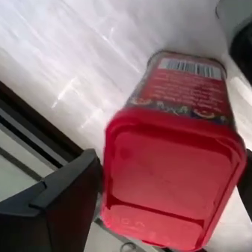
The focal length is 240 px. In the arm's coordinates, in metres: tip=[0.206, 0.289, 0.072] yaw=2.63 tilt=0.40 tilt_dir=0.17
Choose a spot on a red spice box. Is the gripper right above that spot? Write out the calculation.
Red spice box: pixel (173, 173)
Spot straight below the gripper: (166, 163)
Error right in the picture: about 0.007 m
Error up in the picture: about 0.013 m, after correcting for the viewing angle (in raw pixels, the point is below the landing spot)
Picture right, in the arm's axes = (cos(yaw), sin(yaw)) = (cos(2.63), sin(2.63)) = (-0.872, 0.490)
Picture up, in the arm's axes = (-sin(yaw), cos(yaw)) = (-0.490, -0.872)
Move = error right * picture right + error up * picture up = 0.007 * (-0.872, 0.490) + 0.013 * (-0.490, -0.872) = (-0.012, -0.008) m
Target = tip + move = (0.206, 0.289) + (-0.012, -0.008) = (0.194, 0.281) m
Length of the move = sqrt((-0.012)^2 + (-0.008)^2) = 0.014 m
Lined up (within 0.02 m)? 0.014 < 0.02, so yes
